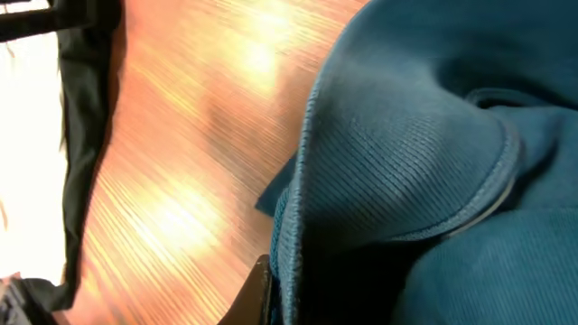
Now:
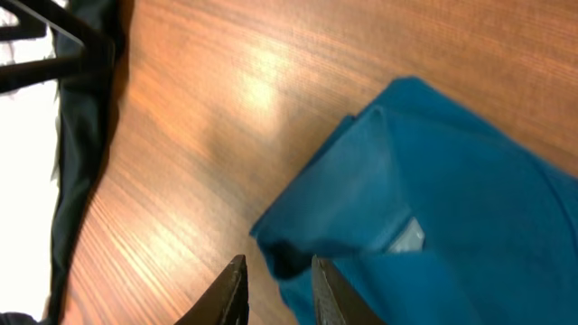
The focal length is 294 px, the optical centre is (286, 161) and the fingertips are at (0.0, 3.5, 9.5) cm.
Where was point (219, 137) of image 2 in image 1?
[217, 103]
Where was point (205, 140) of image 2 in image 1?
[204, 106]
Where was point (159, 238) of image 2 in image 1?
[163, 207]
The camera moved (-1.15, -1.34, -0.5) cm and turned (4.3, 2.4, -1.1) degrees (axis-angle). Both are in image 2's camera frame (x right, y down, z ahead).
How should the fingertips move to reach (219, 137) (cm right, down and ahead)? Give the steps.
In image 1: (217, 103)
Lens distortion: small
Corrected for the turn = (217, 103) rotated by (-4.3, -2.4, 1.1) degrees = (206, 124)
Disparity in x = 206 - 219 = -13 px
Pixels from centre = 206 - 286 = -80 px
Depth = (focal length · move right - pixels from centre · move ahead) / disparity = (294 · (-1.15) - (-80) · (-0.5)) / (-13) = (-338.1 - 40) / (-13) = -378.1 / (-13) = 29.1 cm
Right of the camera = (x - centre x) · depth / focal length = (219 - 286) · 29.1 / 294 = -6.6 cm
Down from the camera = (y - centre y) · depth / focal length = (137 - 161) · 29.1 / 294 = -2.4 cm
From the fingertips = (right, down, depth) - fingertips = (-6.6, -2.4, 29.1) - (0.0, 3.5, 9.5) = (-6.6, -5.9, 19.6) cm
Between the fingers? no
